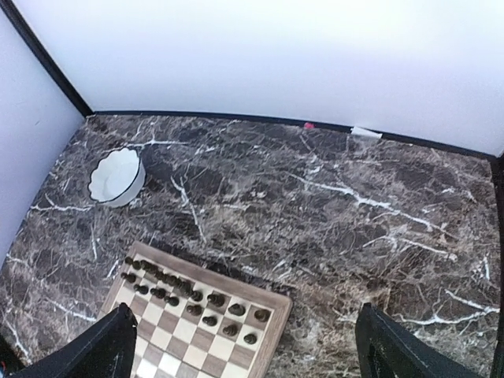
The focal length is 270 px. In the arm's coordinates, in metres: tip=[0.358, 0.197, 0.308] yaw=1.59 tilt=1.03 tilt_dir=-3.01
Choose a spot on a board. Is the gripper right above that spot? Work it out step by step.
Board: at (177, 346)
Going straight down, the gripper lands at: (286, 337)
Gap right in the picture ≈ -0.155 m
Gap up in the picture ≈ -0.016 m
Picture right, in the arm's axes = (cos(yaw), sin(yaw)) = (cos(1.59), sin(1.59)) = (-0.019, 1.000)
Picture up, in the arm's axes = (-sin(yaw), cos(yaw)) = (-1.000, -0.019)
Move = gap right × picture right + gap up × picture up = -0.155 × (-0.019, 1.000) + (-0.016) × (-1.000, -0.019) = (0.019, -0.155) m
Goal = tip + move = (0.358, 0.197) + (0.019, -0.155) = (0.377, 0.042) m
Length of the move = √(0.019² + (-0.155)²) = 0.156 m
Lined up (within 0.02 m)? 0.156 ≥ 0.02, so no
